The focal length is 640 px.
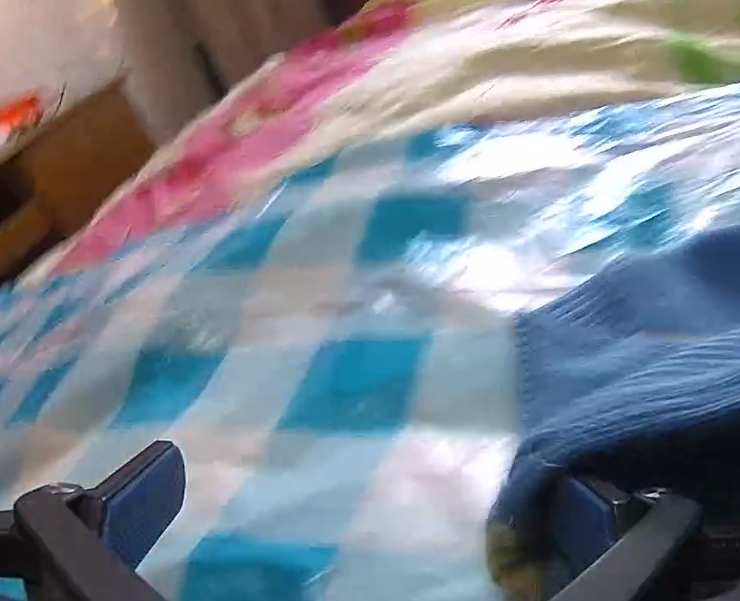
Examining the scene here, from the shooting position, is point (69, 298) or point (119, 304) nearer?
point (119, 304)

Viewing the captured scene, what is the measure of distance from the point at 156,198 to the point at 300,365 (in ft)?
1.738

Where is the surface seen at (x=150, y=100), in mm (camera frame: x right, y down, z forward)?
(-764, -701, 2061)

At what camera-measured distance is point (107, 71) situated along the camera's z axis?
190.7 centimetres

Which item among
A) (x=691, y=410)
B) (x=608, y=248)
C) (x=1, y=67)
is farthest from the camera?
(x=1, y=67)

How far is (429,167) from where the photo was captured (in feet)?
1.311

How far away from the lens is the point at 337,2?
2069 millimetres

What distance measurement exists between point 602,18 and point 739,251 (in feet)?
1.315

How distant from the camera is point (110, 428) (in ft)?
0.982

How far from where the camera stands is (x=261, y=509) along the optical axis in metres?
0.216

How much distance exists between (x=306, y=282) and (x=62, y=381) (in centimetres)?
16.3

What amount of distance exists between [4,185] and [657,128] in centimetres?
121.4

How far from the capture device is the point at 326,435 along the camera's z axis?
0.242m

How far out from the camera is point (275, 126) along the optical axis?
2.531 ft

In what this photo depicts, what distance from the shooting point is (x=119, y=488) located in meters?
0.105

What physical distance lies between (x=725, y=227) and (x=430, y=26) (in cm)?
76.2

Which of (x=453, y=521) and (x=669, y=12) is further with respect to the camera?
(x=669, y=12)

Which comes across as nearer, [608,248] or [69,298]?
[608,248]

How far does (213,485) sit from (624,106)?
1.127 ft

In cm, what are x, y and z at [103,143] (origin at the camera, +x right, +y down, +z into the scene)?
(-58.1, -34.6, 128.4)

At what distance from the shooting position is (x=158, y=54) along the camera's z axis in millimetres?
2106

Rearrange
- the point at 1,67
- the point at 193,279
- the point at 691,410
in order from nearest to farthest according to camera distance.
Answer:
the point at 691,410 < the point at 193,279 < the point at 1,67

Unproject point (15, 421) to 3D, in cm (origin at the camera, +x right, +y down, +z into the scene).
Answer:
(-21.9, 7.5, 34.8)
